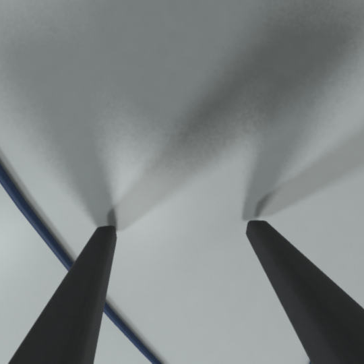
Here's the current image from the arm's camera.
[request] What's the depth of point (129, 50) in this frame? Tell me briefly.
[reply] Approximately 3.0 inches.
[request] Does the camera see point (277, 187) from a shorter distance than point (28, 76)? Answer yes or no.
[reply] no
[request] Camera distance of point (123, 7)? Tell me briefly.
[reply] 2.8 inches.
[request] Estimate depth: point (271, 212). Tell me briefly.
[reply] Roughly 4.4 inches from the viewpoint.
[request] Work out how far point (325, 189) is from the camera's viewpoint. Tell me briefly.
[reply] Roughly 4.4 inches from the viewpoint.
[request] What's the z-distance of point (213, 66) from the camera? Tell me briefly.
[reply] Maybe 3.3 inches.
